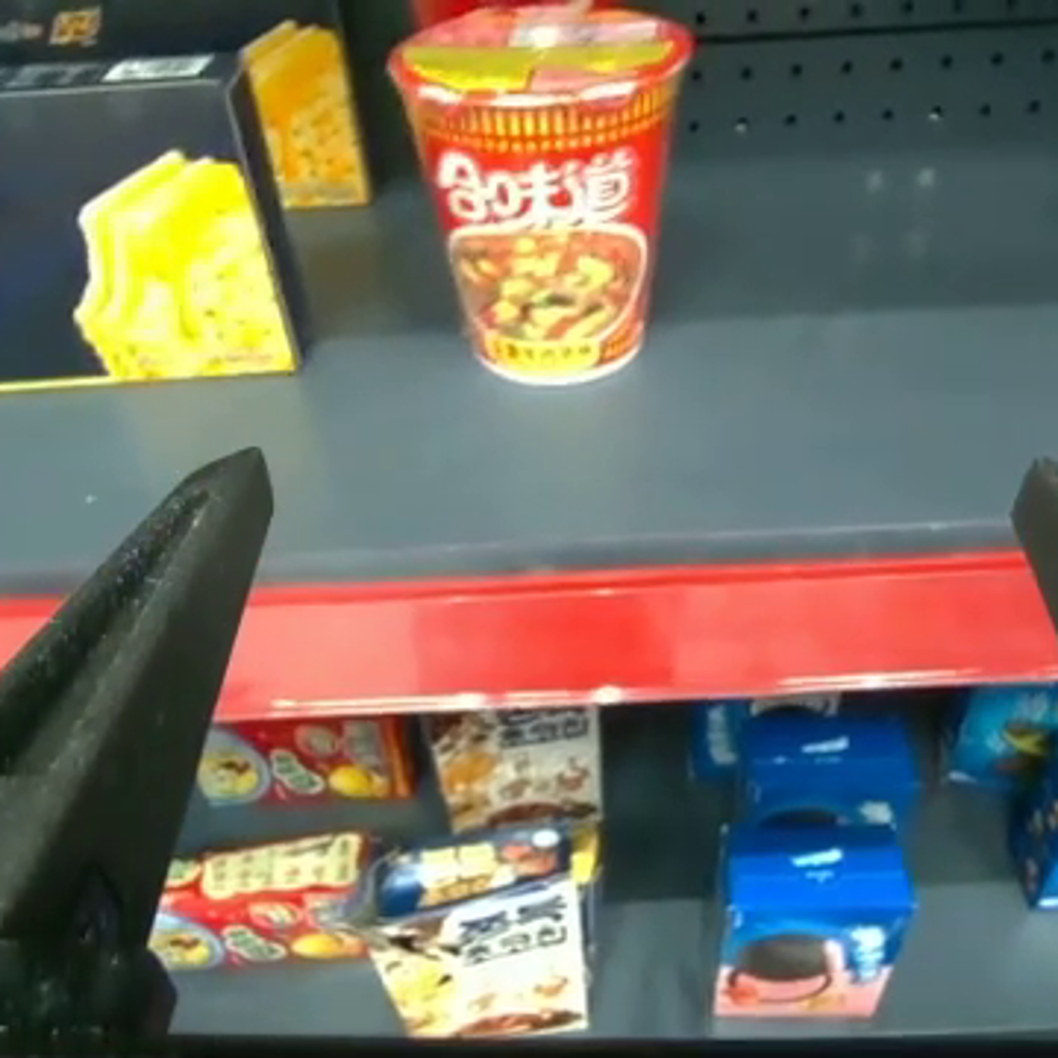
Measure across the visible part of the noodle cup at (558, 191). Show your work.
Actual size ≈ 7.4 cm
Edge pixels: (427, 169), (659, 209)
Apparent size = √((659 − 427)² + (209 − 169)²) = 235 px
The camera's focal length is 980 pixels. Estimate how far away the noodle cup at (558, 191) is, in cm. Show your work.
Depth = focal length × actual size ÷ apparent size = 980 × 7.4 ÷ 235 = 30.9 cm
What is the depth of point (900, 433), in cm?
32.0
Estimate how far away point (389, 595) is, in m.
0.281
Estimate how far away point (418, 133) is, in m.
0.293
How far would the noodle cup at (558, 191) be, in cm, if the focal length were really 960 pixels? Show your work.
Depth = focal length × actual size ÷ apparent size = 960 × 7.4 ÷ 235 = 30.2 cm
